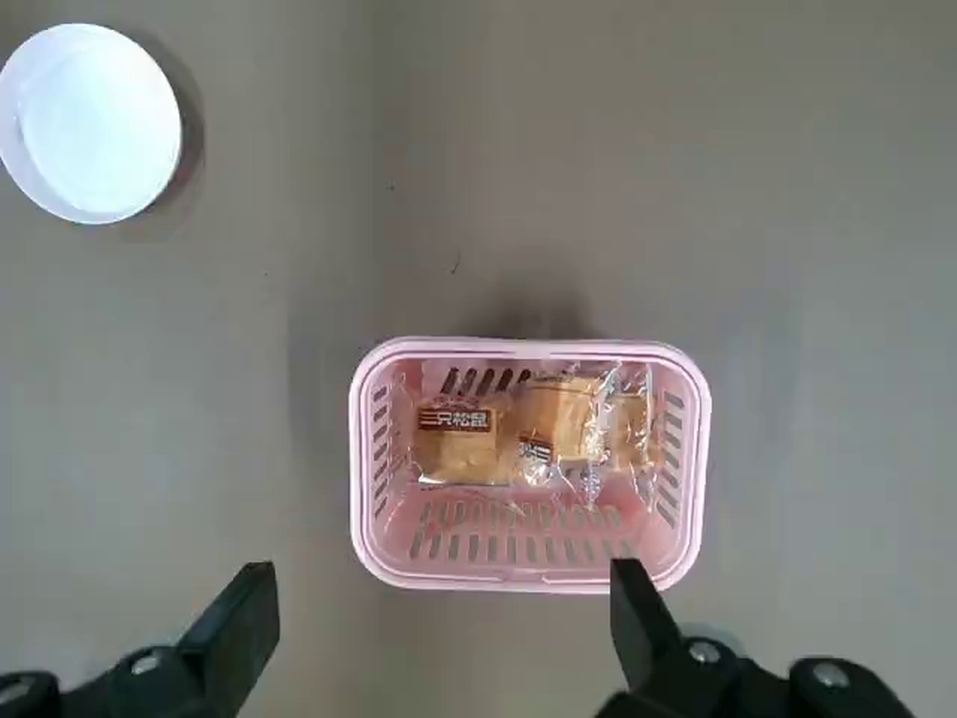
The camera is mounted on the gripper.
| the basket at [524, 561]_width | 11 in |
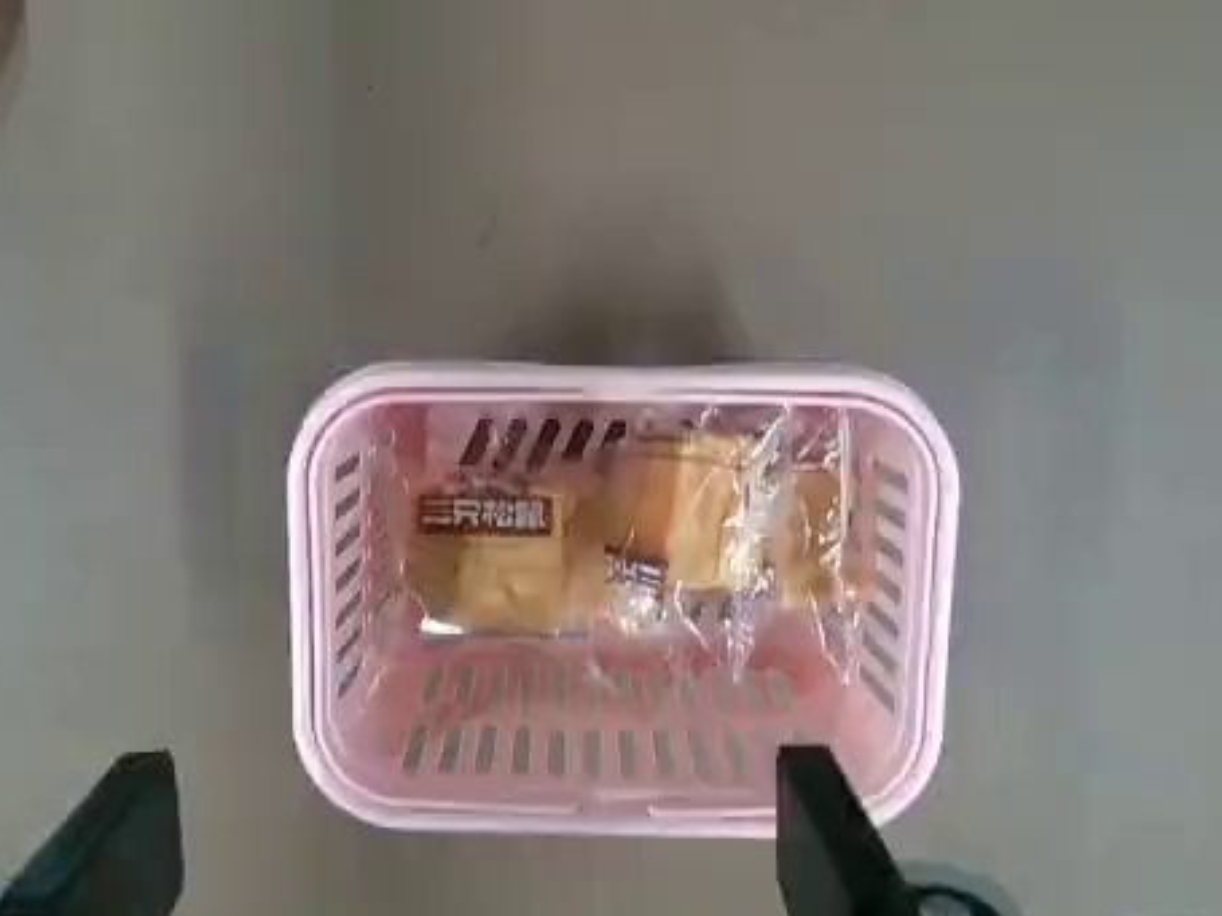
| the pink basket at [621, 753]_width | 11 in |
